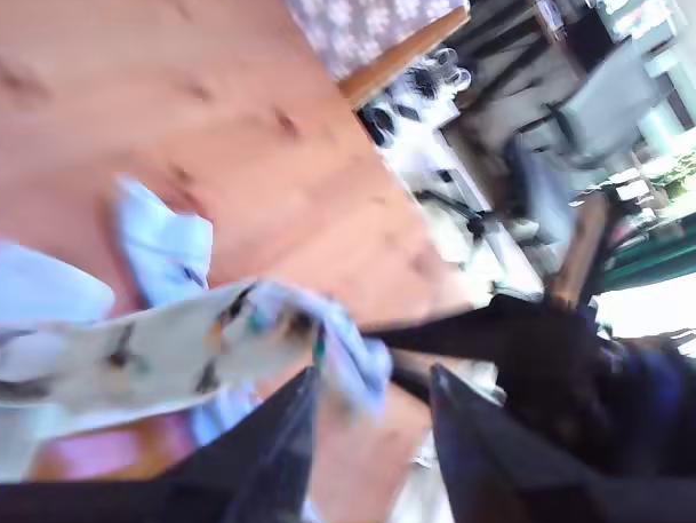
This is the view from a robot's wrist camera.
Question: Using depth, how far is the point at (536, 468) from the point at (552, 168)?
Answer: Close to 290.5 centimeters.

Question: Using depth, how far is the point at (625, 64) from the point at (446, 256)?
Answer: Close to 200.6 centimeters.

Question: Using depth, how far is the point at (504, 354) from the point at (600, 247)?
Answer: Close to 6.4 centimeters.

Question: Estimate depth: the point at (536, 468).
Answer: 8.1 centimeters from the camera.

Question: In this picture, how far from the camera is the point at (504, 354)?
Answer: Estimated at 19.0 centimeters.

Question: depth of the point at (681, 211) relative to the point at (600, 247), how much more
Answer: The point at (681, 211) sits 291.5 centimeters further back.

